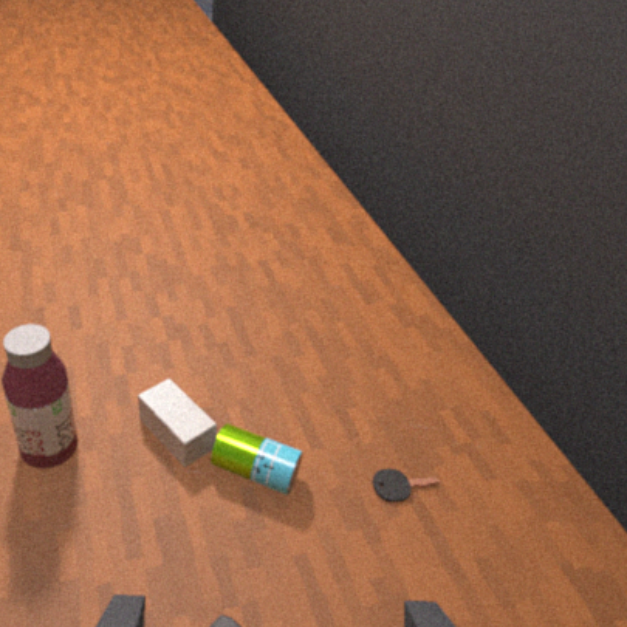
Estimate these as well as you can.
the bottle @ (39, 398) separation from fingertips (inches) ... 12.9
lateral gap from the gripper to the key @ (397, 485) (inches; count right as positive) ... +4.4
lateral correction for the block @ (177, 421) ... left
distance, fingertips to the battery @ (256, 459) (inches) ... 12.7
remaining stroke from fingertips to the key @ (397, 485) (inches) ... 13.2
